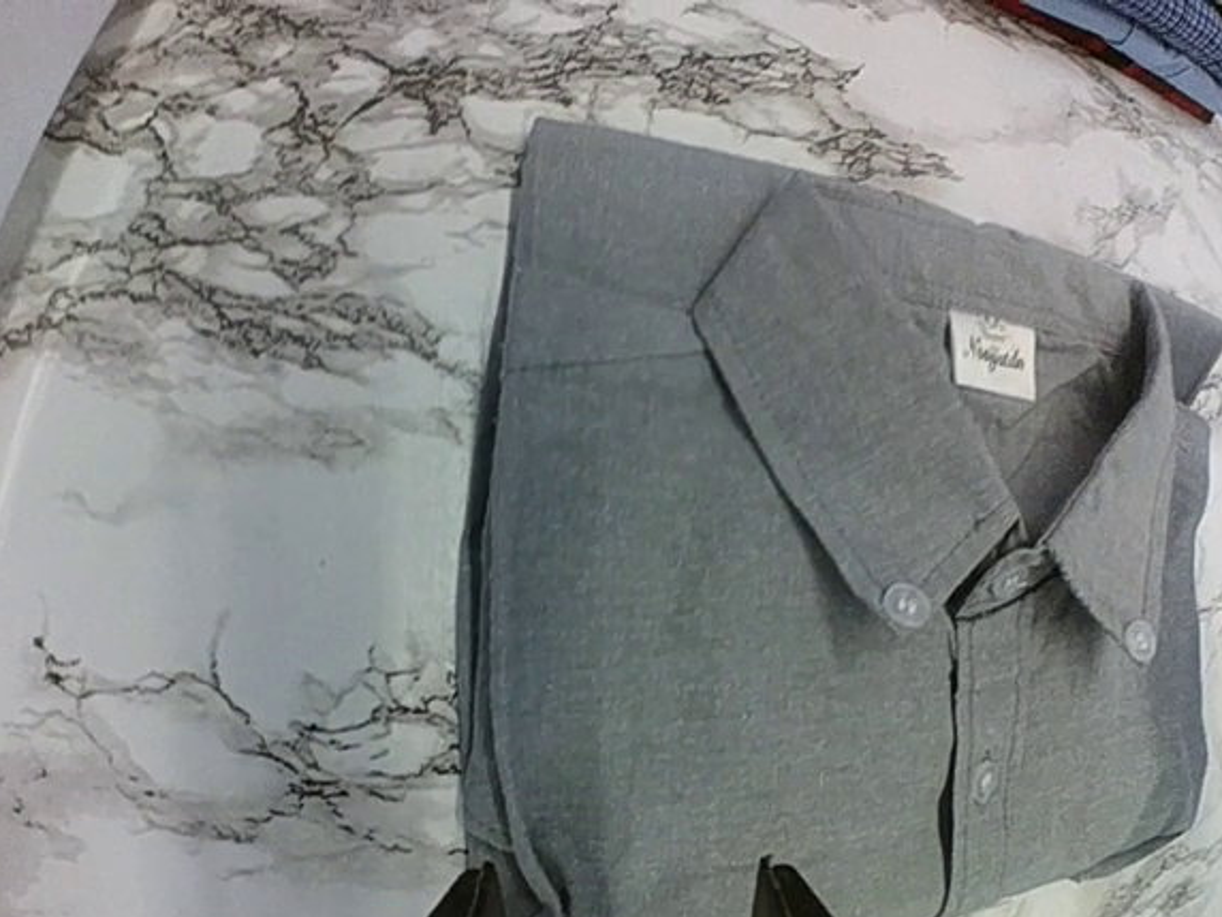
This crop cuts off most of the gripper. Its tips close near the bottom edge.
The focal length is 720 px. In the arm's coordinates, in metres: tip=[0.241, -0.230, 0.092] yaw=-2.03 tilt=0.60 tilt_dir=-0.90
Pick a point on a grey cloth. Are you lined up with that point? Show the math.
Grey cloth: at (740, 475)
Spot straight below the gripper: (550, 790)
Gap right in the image ~ 0.048 m
Gap up in the image ~ 0.074 m
Image right, in the arm's axes = (cos(yaw), sin(yaw)) = (cos(-2.03), sin(-2.03)) = (-0.443, -0.896)
Image up, in the arm's axes = (-sin(yaw), cos(yaw)) = (0.896, -0.443)
Move = gap right * image right + gap up * image up = 0.048 * (-0.443, -0.896) + 0.074 * (0.896, -0.443) = (0.045, -0.076) m
Target = tip + move = (0.241, -0.230) + (0.045, -0.076) = (0.286, -0.306) m
Length of the move = sqrt(0.045**2 + (-0.076)**2) = 0.088 m
Lined up (within 0.02 m)? 0.088 >= 0.02, so no
